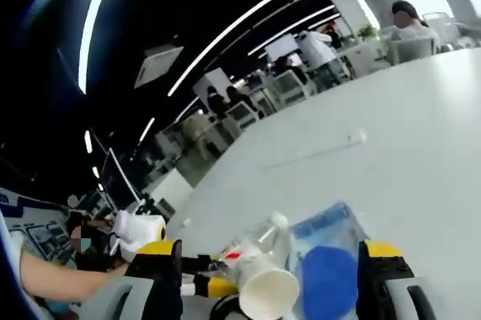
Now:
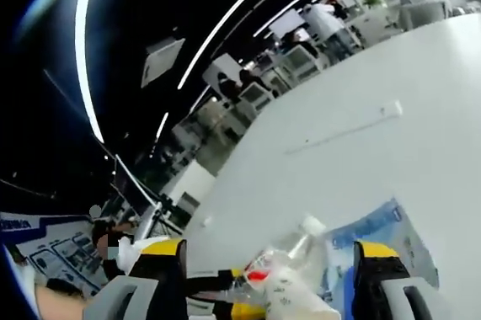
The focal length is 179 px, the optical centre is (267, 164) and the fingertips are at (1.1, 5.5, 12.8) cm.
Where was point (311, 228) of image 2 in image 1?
[278, 222]
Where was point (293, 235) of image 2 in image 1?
[263, 227]
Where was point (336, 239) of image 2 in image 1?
[297, 231]
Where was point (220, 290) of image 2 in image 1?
[199, 270]
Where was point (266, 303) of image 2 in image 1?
[239, 273]
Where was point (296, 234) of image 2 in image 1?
[266, 226]
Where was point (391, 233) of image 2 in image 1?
[341, 226]
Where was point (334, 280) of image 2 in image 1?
[294, 263]
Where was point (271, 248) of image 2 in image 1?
[244, 235]
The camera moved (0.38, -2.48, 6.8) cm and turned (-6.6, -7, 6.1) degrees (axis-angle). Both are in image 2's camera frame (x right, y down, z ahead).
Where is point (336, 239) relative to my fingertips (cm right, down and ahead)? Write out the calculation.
Same point in image 1: (297, 231)
Lens distortion: too large to triangulate
Depth ≈ 19.3 cm
Right of the camera ≈ 8.5 cm
Down from the camera ≈ 9.2 cm
Offset = (right, down, depth) − fingertips = (8.5, 9.2, 19.3) − (1.1, 5.5, 12.8) = (7.4, 3.7, 6.5) cm
Between the fingers? no
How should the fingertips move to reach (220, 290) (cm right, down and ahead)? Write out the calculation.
Same point in image 1: (199, 270)
Lens distortion: too large to triangulate
Depth ≈ 21.3 cm
Right of the camera ≈ -7.1 cm
Down from the camera ≈ 18.9 cm
Offset = (right, down, depth) − fingertips = (-7.1, 18.9, 21.3) − (1.1, 5.5, 12.8) = (-8.2, 13.4, 8.5) cm
Between the fingers? no
